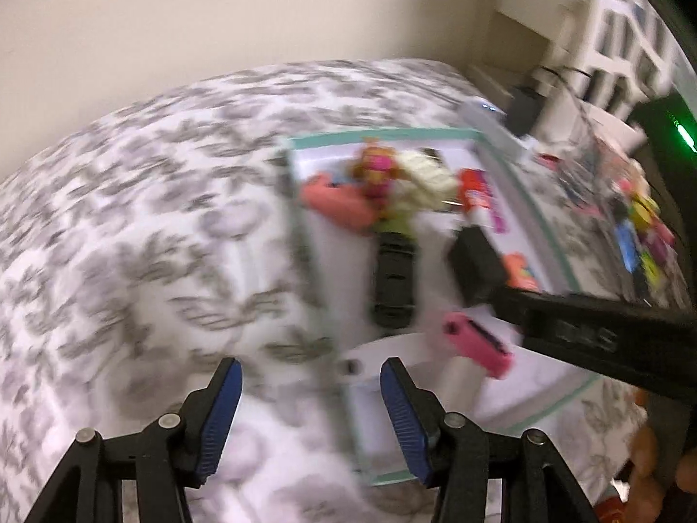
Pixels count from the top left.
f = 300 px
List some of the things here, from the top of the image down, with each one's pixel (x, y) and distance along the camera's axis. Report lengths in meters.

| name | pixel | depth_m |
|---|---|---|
| black box | [526, 106] | 0.232 |
| orange toy | [376, 167] | 0.211 |
| coral pink toy | [346, 206] | 0.230 |
| purple marker | [500, 226] | 0.232 |
| black box | [478, 269] | 0.183 |
| black toy car | [393, 308] | 0.187 |
| pink toy car | [471, 341] | 0.157 |
| white tray | [536, 385] | 0.178 |

